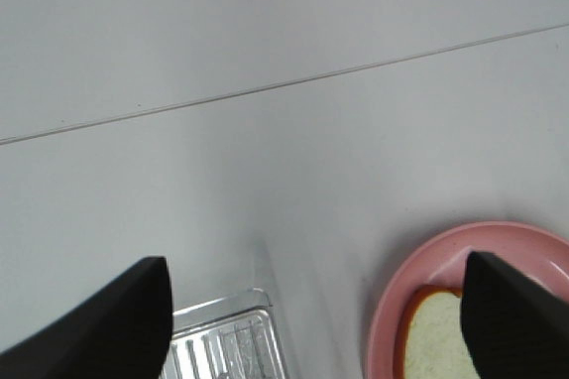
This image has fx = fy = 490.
Q1. The gripper must shift which way to line up with the plate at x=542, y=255, left or right?
A1. Right

Q2. What is the forward (approach-axis) distance from the jaw tips to the plate? Give it in cm.
A2. 17.3 cm

